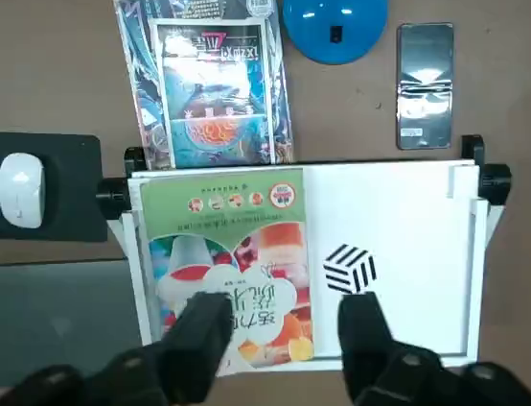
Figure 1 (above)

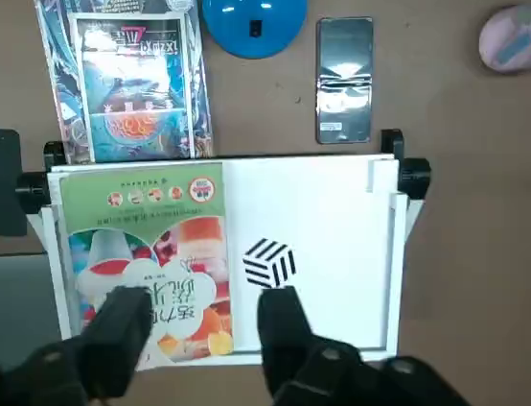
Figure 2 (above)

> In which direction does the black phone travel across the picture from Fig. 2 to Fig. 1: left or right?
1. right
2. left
1
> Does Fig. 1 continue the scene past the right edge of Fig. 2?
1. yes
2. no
2
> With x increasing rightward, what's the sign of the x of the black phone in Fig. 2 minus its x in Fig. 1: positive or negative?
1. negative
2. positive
1
